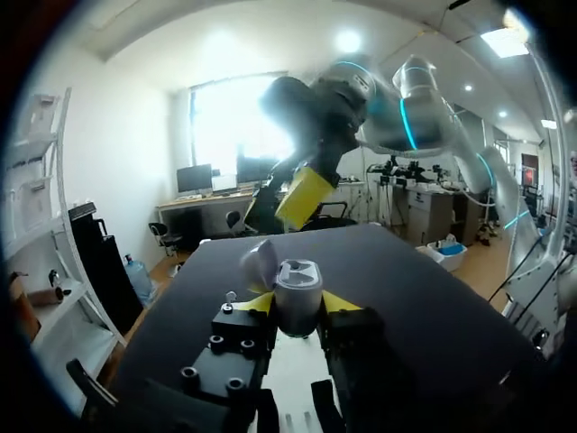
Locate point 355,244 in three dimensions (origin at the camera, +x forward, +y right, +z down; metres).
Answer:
(0.544, 0.174, 0.072)

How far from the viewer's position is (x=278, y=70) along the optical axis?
2.306m

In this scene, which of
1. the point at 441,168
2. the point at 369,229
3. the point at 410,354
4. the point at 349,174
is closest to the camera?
the point at 410,354

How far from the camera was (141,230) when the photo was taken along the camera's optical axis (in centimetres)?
168.6

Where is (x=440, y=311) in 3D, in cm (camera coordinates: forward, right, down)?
(23.3, 25.0, 15.9)

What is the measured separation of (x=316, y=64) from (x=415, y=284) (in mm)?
3132

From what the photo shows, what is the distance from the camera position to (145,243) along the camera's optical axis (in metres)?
1.752

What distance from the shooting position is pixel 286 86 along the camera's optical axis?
155 mm

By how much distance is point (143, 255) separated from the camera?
5.544 feet

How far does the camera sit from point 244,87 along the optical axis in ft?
7.860

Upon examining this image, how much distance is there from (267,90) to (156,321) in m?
0.413

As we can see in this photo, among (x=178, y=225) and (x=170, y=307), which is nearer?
(x=170, y=307)

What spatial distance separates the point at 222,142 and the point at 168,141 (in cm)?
91.5

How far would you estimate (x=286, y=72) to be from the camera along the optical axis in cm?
237.8

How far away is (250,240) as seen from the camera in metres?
0.653

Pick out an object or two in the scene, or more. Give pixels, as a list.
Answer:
- lid [260,262]
- case [297,292]

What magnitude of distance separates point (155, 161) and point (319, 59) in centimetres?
274.7

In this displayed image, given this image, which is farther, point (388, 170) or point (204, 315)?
point (388, 170)
